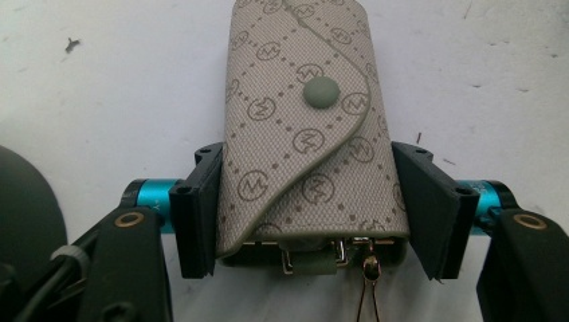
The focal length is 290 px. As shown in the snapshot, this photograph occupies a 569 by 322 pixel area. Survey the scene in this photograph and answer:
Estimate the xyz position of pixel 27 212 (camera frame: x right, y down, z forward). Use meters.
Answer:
(-0.085, 0.018, 0.096)

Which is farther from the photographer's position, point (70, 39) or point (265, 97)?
point (70, 39)

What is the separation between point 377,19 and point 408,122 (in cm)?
6.6

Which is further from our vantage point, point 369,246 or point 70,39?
point 70,39

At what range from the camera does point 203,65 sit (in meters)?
0.138

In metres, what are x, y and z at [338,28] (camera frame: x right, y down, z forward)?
(0.018, -0.043, 0.095)

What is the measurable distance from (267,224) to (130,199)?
0.036 meters

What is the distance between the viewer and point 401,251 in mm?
81

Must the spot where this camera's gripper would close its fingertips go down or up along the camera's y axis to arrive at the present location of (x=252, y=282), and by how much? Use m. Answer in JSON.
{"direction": "down", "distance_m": 0.031}

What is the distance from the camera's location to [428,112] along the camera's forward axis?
122 mm

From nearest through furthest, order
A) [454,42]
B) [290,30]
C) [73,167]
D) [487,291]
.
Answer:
[487,291] → [290,30] → [73,167] → [454,42]

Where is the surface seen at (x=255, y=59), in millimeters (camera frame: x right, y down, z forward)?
(-8, -30, 85)

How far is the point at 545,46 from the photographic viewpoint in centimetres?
13.9

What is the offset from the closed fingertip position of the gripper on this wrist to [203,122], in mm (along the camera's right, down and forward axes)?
(-44, -22, 9)

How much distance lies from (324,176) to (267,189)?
0.014 meters

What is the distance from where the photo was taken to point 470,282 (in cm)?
8.6

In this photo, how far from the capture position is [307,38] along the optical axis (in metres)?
0.086

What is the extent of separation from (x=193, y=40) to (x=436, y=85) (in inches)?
4.66

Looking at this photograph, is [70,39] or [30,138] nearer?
[30,138]

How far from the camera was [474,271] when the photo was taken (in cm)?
8.4

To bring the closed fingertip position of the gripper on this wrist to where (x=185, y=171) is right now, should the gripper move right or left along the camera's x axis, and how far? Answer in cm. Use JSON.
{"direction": "left", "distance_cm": 4.8}

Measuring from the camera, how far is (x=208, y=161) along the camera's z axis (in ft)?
0.241

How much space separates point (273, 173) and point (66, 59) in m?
0.141

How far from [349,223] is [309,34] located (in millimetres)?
56

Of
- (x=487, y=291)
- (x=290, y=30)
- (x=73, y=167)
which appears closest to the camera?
(x=487, y=291)

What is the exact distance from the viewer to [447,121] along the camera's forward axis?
0.394ft

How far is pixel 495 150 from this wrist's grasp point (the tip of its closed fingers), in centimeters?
7.3
